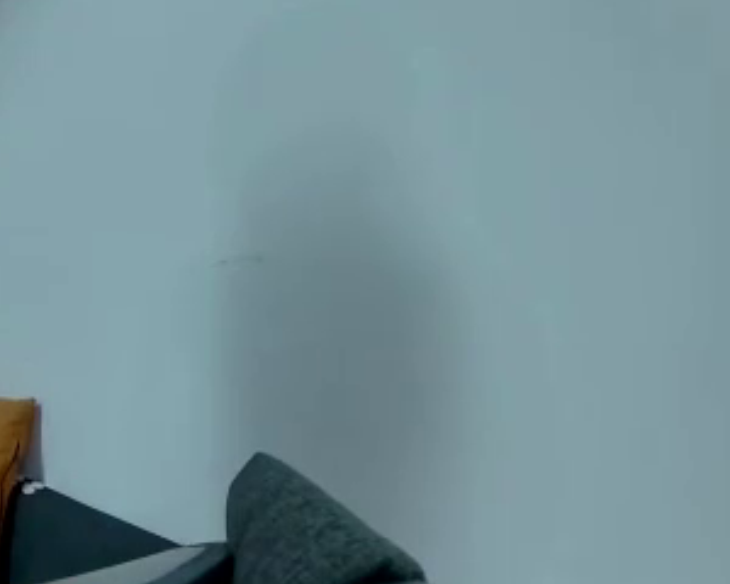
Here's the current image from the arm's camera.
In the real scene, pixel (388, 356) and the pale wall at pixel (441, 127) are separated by 21.6 cm, point to point.
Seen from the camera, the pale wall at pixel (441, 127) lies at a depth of 35.6 cm.
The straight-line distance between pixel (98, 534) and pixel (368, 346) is 47.2 cm.
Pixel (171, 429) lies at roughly 37.6 cm from the camera.
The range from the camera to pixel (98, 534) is 35.5 cm.
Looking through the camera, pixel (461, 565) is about 29.2 cm away.
